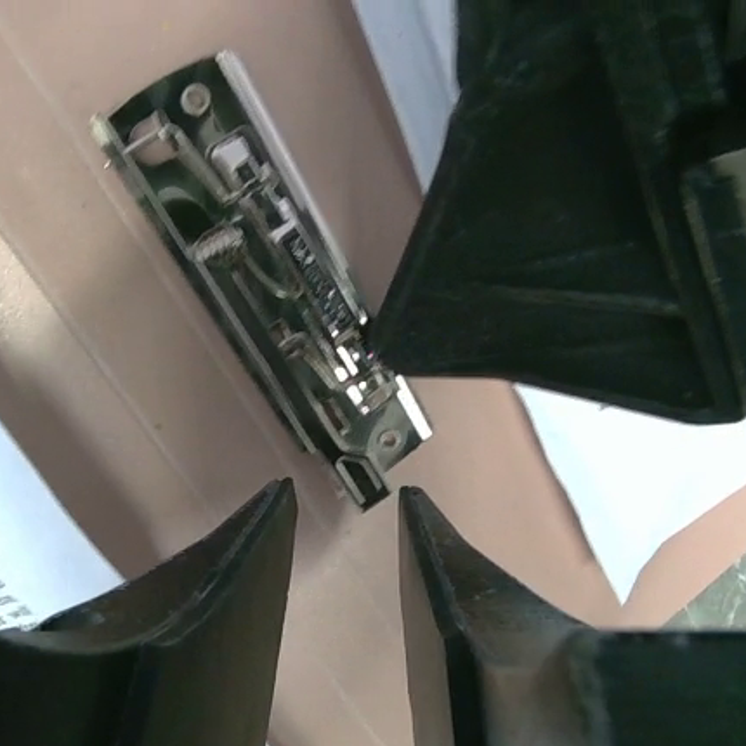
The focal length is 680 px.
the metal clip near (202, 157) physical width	32 millimetres
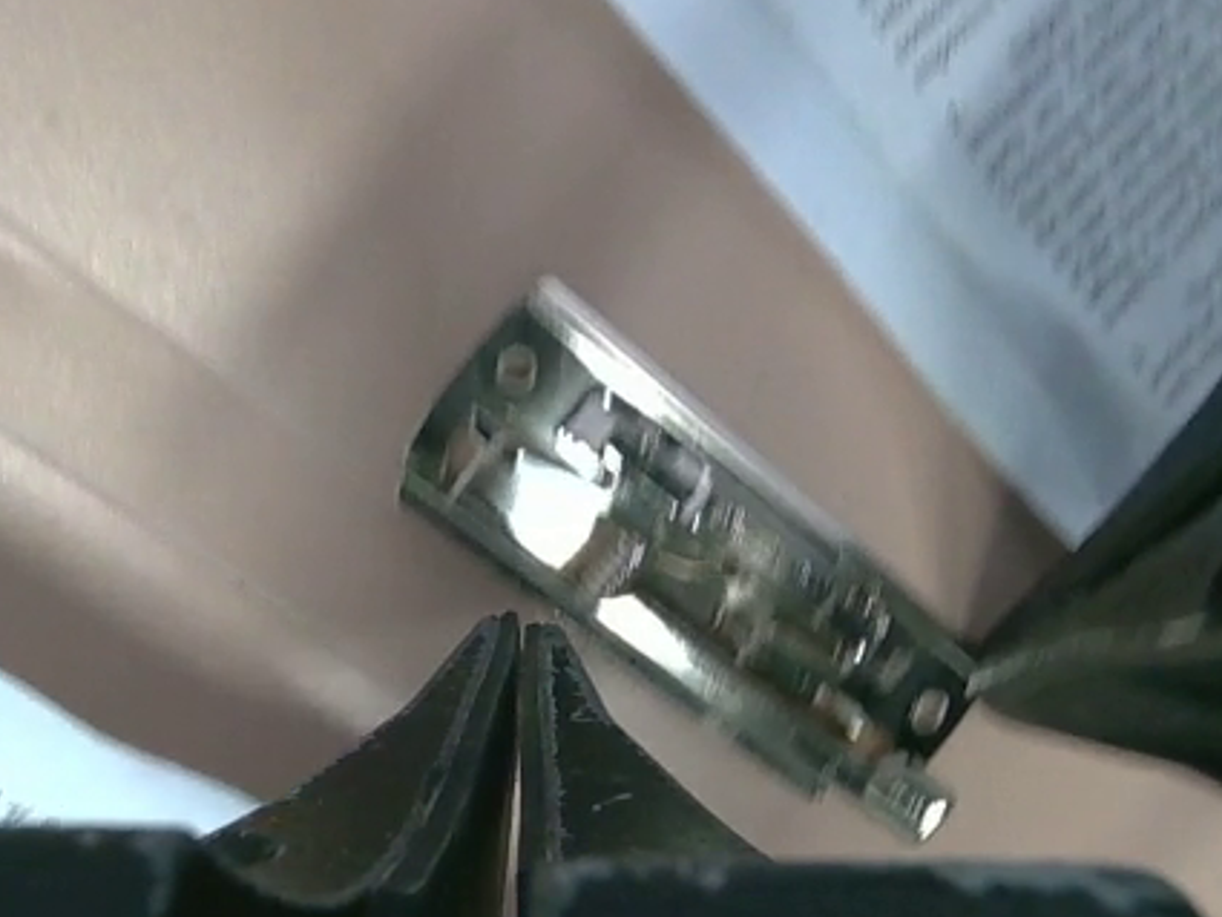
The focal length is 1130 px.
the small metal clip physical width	35 millimetres
